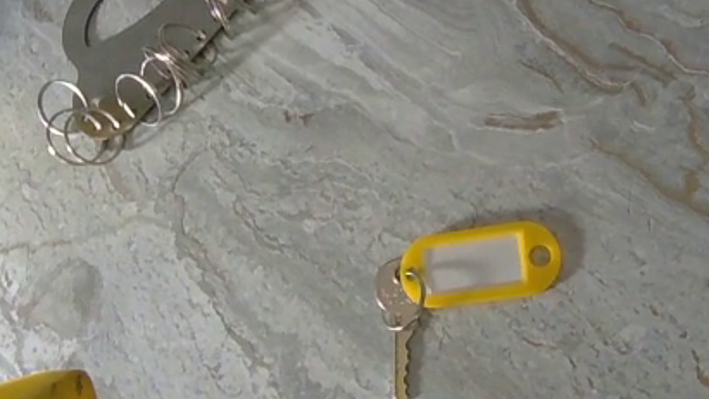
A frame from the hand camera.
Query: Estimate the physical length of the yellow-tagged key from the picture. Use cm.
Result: roughly 4.9 centimetres
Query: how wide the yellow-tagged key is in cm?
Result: roughly 2.2 centimetres
